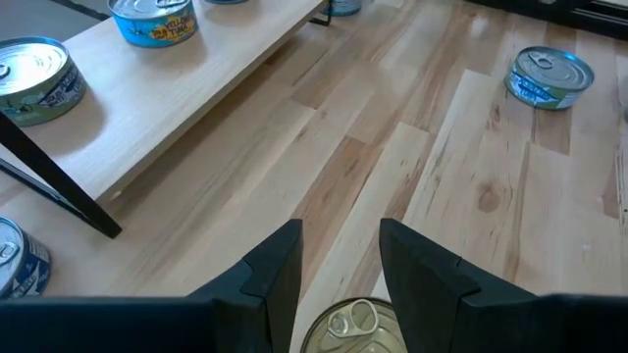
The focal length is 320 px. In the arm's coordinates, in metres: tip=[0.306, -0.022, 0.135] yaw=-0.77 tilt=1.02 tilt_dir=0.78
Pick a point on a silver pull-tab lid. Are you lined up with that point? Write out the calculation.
Silver pull-tab lid: pixel (343, 328)
Spot straight below the gripper: (324, 324)
Error right in the picture ~ 0.012 m
Error up in the picture ~ -0.002 m
Picture right, in the arm's axes = (cos(yaw), sin(yaw)) = (cos(-0.77), sin(-0.77)) = (0.718, -0.696)
Picture up, in the arm's axes = (-sin(yaw), cos(yaw)) = (0.696, 0.718)
Move = error right * picture right + error up * picture up = 0.012 * (0.718, -0.696) + (-0.002) * (0.696, 0.718) = (0.007, -0.010) m
Goal = tip + move = (0.306, -0.022) + (0.007, -0.010) = (0.313, -0.032) m
Length of the move = sqrt(0.007**2 + (-0.010)**2) = 0.012 m
Lined up (within 0.02 m)? 0.012 < 0.02, so yes
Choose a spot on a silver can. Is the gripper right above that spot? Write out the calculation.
Silver can: pixel (25, 255)
Spot straight below the gripper: (324, 324)
Error right in the picture ~ -0.208 m
Error up in the picture ~ 0.041 m
Picture right, in the arm's axes = (cos(yaw), sin(yaw)) = (cos(-0.77), sin(-0.77)) = (0.718, -0.696)
Picture up, in the arm's axes = (-sin(yaw), cos(yaw)) = (0.696, 0.718)
Move = error right * picture right + error up * picture up = -0.208 * (0.718, -0.696) + 0.041 * (0.696, 0.718) = (-0.121, 0.174) m
Goal = tip + move = (0.306, -0.022) + (-0.121, 0.174) = (0.185, 0.152) m
Length of the move = sqrt((-0.121)**2 + 0.174**2) = 0.212 m
Lined up (within 0.02 m)? 0.212 >= 0.02, so no
